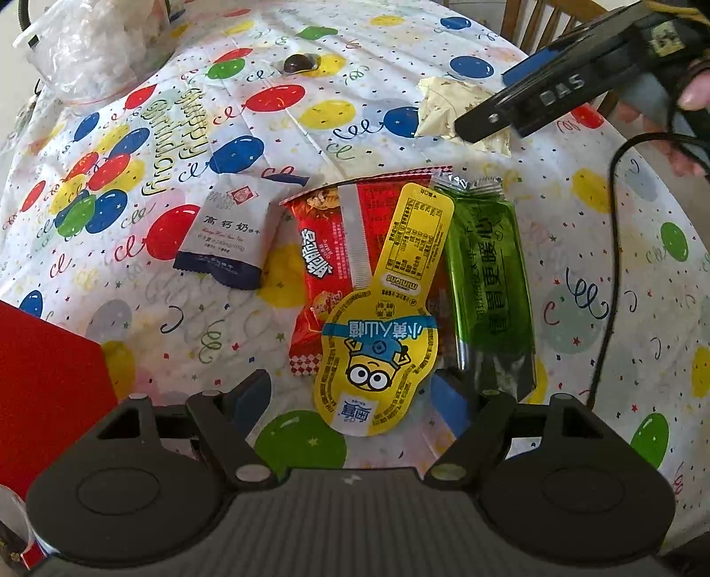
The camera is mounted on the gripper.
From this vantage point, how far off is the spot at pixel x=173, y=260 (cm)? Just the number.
18.6
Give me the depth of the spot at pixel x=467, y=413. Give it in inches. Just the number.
3.8
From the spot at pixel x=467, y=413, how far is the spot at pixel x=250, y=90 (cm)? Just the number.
29.1
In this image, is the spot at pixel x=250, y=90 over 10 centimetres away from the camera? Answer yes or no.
yes
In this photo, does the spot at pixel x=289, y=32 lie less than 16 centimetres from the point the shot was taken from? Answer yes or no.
no
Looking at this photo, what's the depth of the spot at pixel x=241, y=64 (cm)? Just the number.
26.2
